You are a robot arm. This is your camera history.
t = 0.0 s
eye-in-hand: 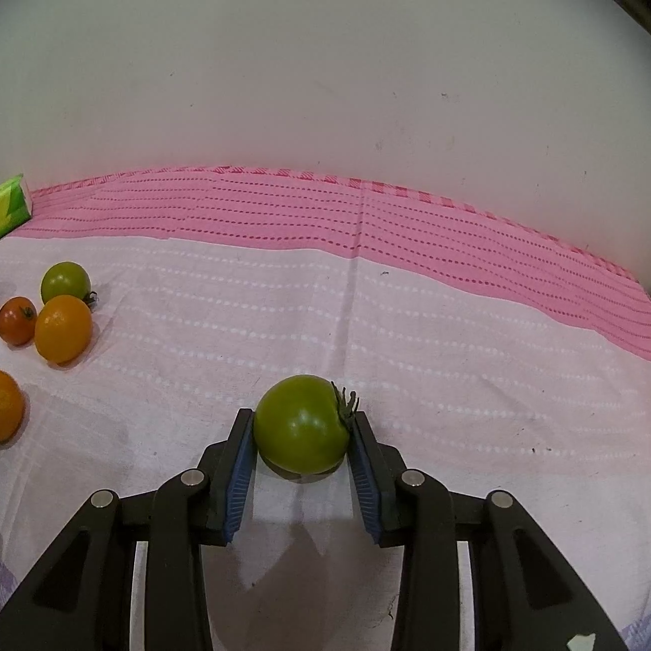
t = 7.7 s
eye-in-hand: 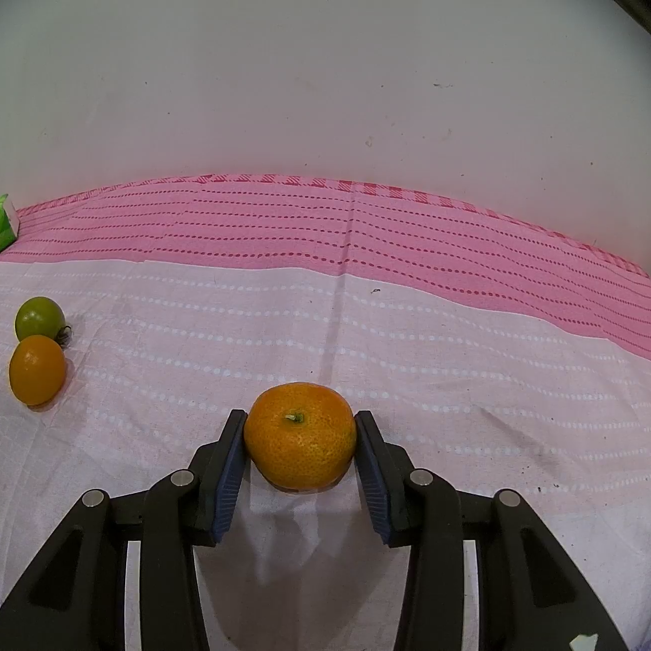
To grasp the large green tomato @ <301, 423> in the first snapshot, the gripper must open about 1.3 in.
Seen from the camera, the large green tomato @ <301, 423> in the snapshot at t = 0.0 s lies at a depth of 3.6 in.
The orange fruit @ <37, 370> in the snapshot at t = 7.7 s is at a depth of 4.5 in.
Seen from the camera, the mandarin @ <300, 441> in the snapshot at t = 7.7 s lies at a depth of 3.7 in.
